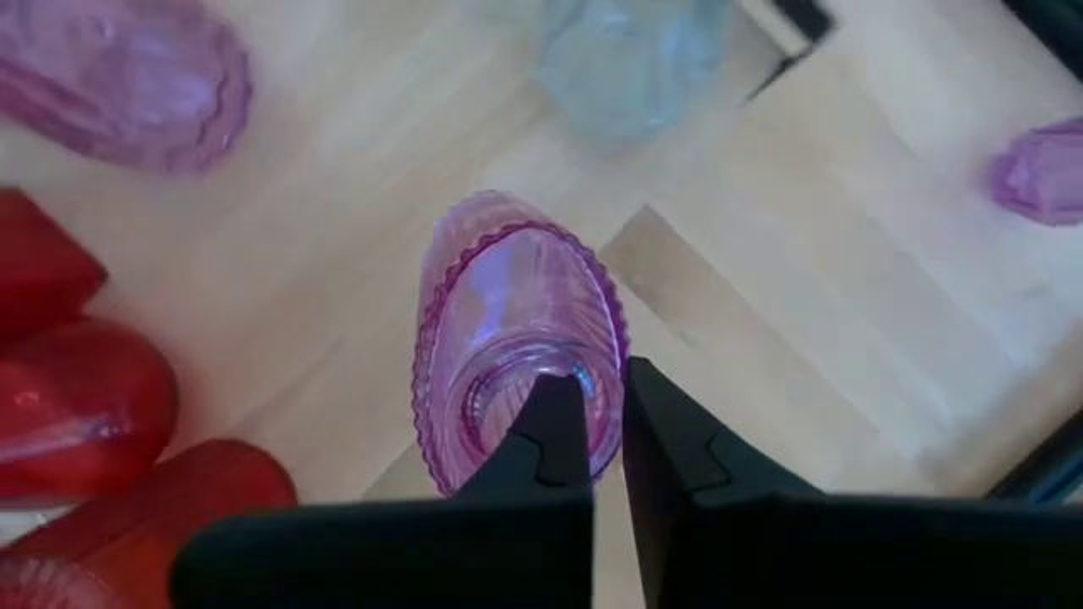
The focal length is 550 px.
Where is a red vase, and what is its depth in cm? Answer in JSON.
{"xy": [88, 383], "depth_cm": 18.4}
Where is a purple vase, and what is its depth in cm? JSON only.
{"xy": [126, 83], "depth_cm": 17.0}
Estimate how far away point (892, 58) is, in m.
0.356
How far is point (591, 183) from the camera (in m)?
0.219
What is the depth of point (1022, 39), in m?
0.352
